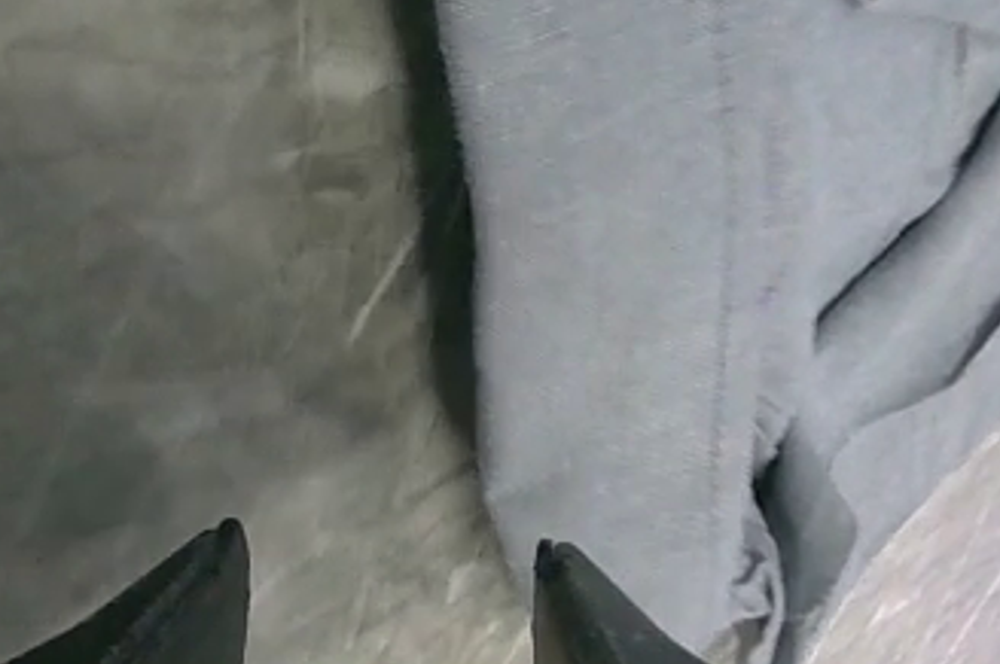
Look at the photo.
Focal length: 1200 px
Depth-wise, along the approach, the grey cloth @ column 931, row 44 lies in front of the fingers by 10.2 cm.
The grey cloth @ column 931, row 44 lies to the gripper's right.
